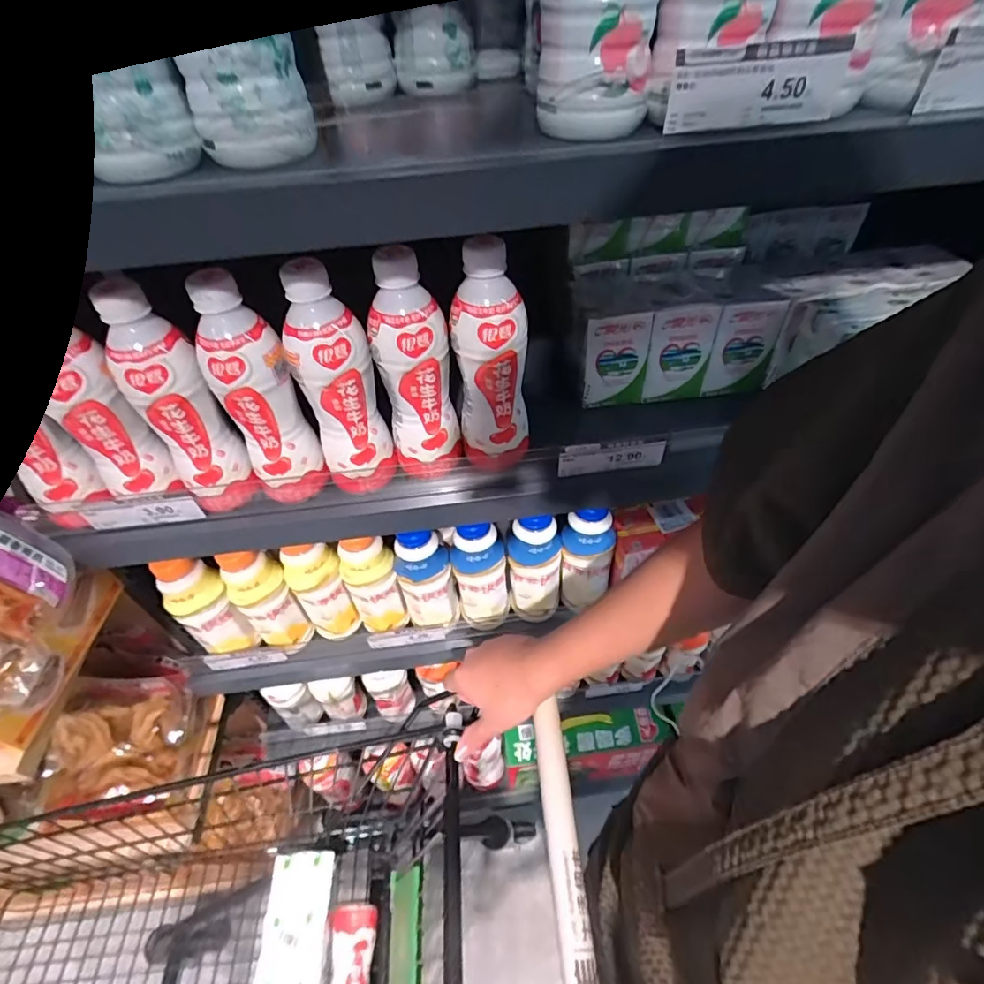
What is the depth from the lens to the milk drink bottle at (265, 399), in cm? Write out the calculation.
Edges: (197, 270), (311, 497)
True size across the line of sight ≈ 20.6 cm
Size in pixels = √((311 − 197)² + (497 − 270)²) = 254 px
Focal length ≈ 530 px
Depth = focal length × true size / size in pixels = 530 × 20.6 / 254 = 43.0 cm
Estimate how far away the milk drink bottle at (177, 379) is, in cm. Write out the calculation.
Edges: (108, 277), (230, 510)
True size across the line of sight ≈ 21.4 cm
Size in pixels = √((230 − 108)² + (510 − 277)²) = 263 px
Depth = focal length × true size / size in pixels = 530 × 21.4 / 263 = 43.1 cm
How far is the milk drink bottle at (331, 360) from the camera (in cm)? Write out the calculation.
Edges: (302, 257), (362, 492)
True size across the line of sight ≈ 20.2 cm
Size in pixels = √((362 − 302)² + (492 − 257)²) = 243 px
Depth = focal length × true size / size in pixels = 530 × 20.2 / 243 = 44.1 cm
